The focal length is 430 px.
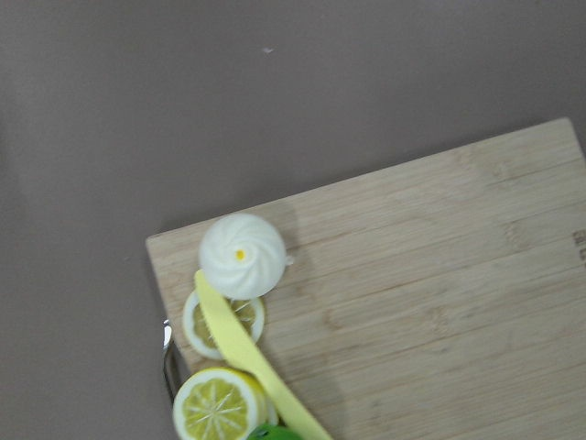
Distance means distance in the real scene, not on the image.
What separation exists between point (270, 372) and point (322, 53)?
0.808ft

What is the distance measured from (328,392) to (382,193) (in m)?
0.149

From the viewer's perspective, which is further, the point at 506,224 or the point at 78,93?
the point at 78,93

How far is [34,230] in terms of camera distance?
1.097ft

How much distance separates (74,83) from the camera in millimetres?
344

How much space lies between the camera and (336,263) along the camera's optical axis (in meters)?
0.312

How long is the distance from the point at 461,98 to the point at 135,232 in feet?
0.905

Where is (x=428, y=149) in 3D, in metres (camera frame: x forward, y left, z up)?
(0.332, -0.106, 0.057)

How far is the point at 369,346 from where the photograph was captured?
30.7 centimetres

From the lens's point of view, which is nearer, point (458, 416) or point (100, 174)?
point (458, 416)

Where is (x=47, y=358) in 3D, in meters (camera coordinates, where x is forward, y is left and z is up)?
(0.326, 0.189, -0.105)

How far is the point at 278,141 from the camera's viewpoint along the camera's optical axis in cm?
33.5

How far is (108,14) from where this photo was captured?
348 mm

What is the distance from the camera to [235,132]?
33.7 centimetres

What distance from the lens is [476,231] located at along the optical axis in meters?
0.312

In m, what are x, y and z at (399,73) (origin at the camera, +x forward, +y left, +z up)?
(0.337, -0.084, 0.118)

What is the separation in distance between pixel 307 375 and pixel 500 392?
13.8cm

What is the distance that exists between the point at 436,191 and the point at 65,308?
0.296 meters

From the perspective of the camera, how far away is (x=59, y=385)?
0.324 metres

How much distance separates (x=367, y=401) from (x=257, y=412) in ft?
0.258

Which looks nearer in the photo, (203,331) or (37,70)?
(203,331)
